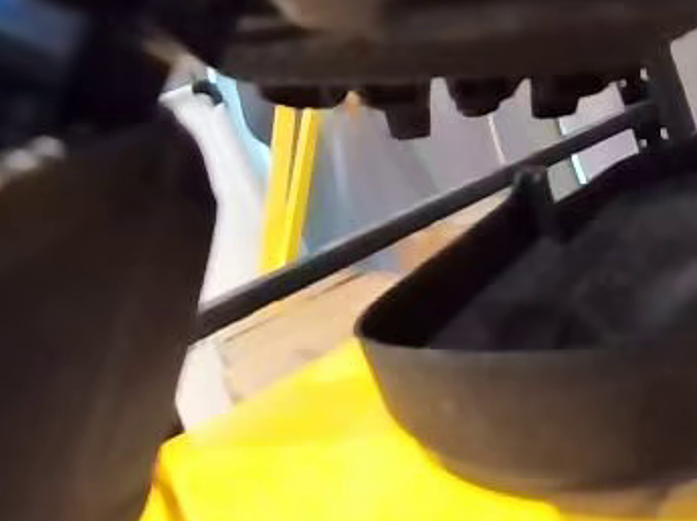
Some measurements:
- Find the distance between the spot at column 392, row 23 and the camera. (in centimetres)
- 6.4 cm.
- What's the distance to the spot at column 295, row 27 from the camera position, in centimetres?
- 6.5 cm.
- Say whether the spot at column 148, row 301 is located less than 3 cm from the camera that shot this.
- No.
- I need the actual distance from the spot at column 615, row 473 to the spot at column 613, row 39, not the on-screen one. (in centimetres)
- 12.5 cm.
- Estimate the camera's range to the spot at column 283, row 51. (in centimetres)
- 7.1 cm.
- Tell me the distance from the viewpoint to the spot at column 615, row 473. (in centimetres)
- 15.9 cm.
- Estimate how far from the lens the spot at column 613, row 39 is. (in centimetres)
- 7.0 cm.
